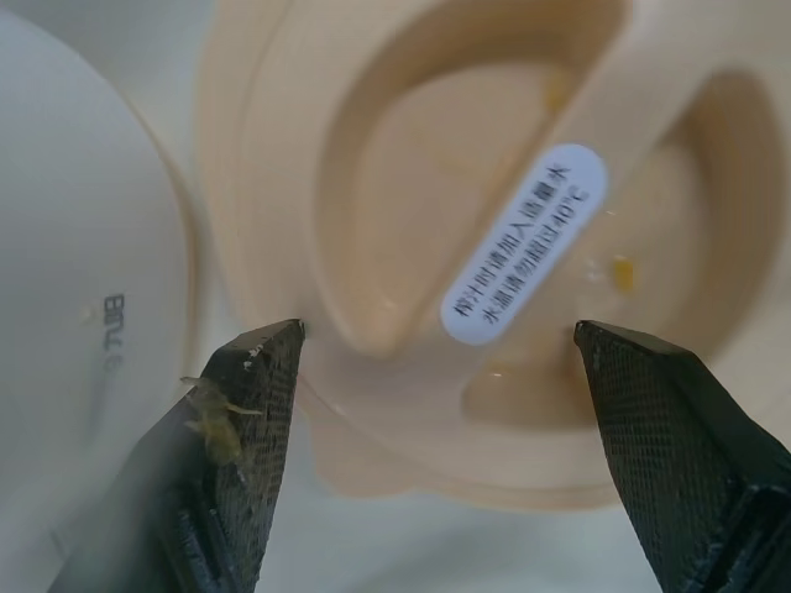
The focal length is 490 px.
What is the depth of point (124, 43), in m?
0.101
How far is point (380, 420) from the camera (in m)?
0.103
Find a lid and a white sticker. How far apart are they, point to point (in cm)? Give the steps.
Lid: at (446, 179), depth ≈ 9.6 cm
White sticker: at (559, 197), depth ≈ 8.0 cm
Difference in the image plane ≈ 1.8 cm
Depth difference = 9.6 - 8.0 = 1.6 cm
Straight-line distance = sqrt(difference in the image plane^2 + depth difference^2) = sqrt(1.8^2 + 1.6^2) = 2.4 cm
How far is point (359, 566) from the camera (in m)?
0.119
